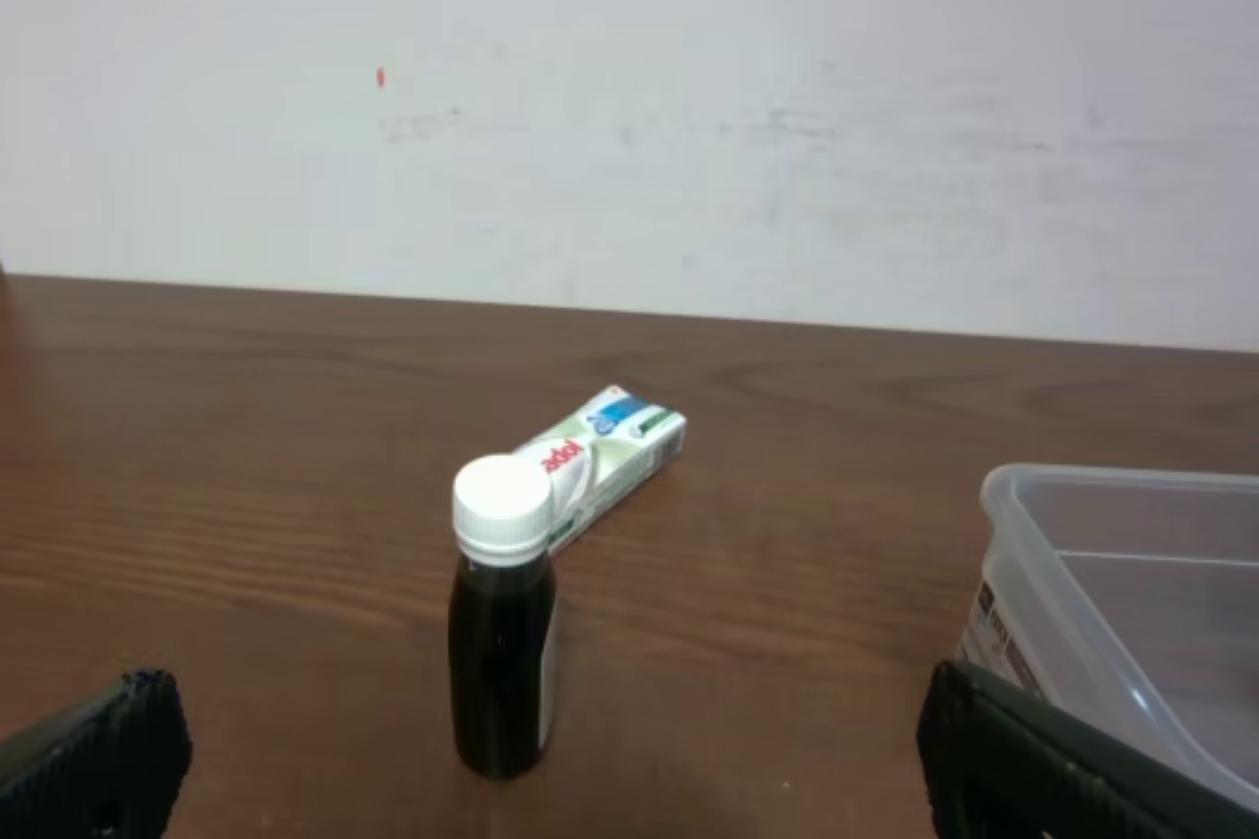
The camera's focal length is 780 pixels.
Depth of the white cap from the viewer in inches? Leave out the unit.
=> 8.9
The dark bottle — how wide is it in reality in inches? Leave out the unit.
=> 1.3
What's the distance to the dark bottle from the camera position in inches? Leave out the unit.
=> 9.2
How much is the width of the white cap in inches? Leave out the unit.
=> 1.1
